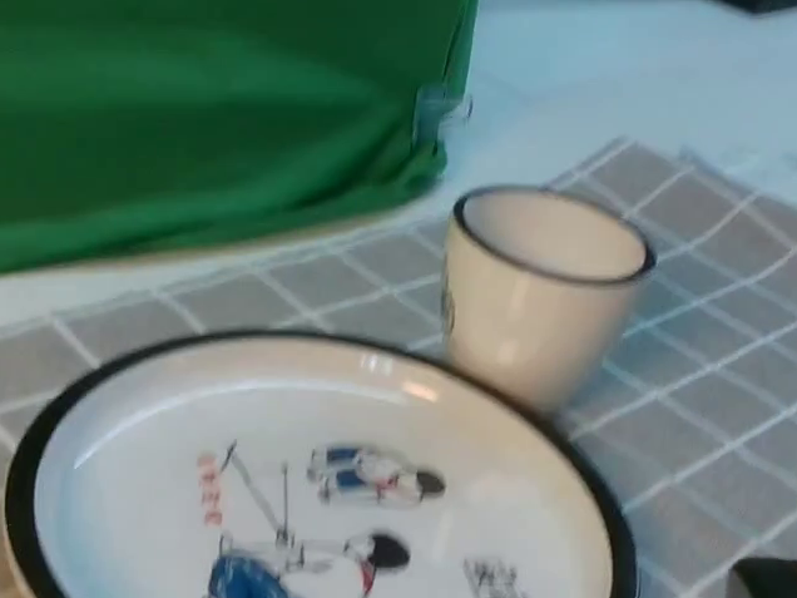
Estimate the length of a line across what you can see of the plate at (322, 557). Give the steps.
Actual span ≈ 17.7 cm
Edges: (5, 507), (636, 597)
Span in pixels = √((636 − 5)² + (597 − 507)²) = 637 px
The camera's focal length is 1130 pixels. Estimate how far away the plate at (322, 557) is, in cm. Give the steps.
Depth = focal length × actual span ÷ span in pixels = 1130 × 17.7 ÷ 637 = 31.4 cm
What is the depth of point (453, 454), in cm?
39.1
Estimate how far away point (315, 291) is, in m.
0.476
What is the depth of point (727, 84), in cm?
88.3
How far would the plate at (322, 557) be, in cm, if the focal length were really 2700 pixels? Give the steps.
Depth = focal length × actual span ÷ span in pixels = 2700 × 17.7 ÷ 637 = 75.0 cm
